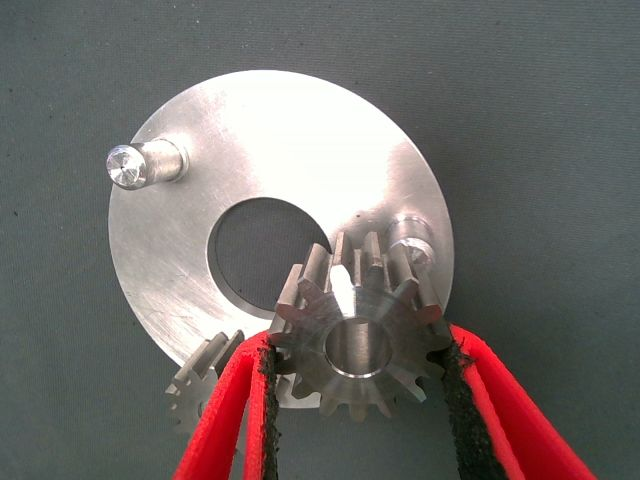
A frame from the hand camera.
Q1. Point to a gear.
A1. (358, 339)

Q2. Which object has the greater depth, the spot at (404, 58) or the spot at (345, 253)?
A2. the spot at (404, 58)

